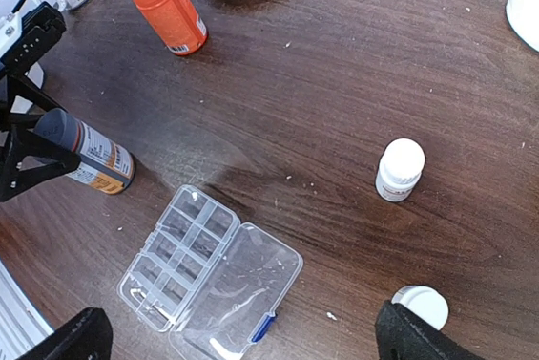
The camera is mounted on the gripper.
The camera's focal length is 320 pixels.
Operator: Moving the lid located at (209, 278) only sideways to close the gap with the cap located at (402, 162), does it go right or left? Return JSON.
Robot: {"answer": "right"}
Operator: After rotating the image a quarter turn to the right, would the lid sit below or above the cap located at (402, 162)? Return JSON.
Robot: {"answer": "above"}
